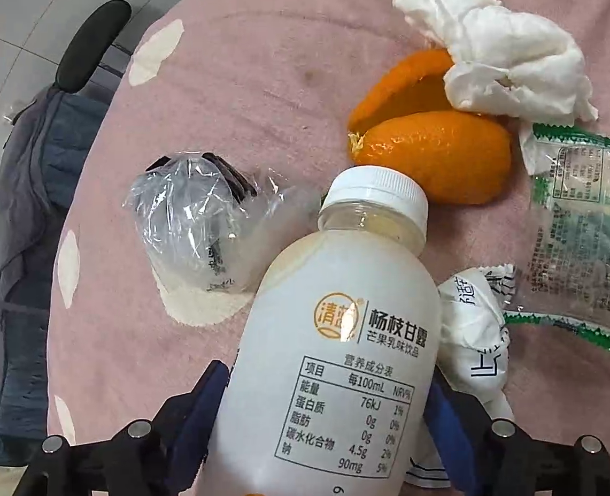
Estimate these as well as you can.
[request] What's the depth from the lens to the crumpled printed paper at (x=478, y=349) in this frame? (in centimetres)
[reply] Depth: 8.5 cm.
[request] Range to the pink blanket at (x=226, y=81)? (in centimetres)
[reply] It's 15.7 cm away.
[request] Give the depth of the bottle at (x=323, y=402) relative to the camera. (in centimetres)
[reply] It's about 6.7 cm away.
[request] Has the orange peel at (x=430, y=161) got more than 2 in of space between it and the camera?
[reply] yes
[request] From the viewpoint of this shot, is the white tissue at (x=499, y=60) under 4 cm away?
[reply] no
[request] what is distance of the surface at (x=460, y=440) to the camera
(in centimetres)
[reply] Roughly 6.5 cm.
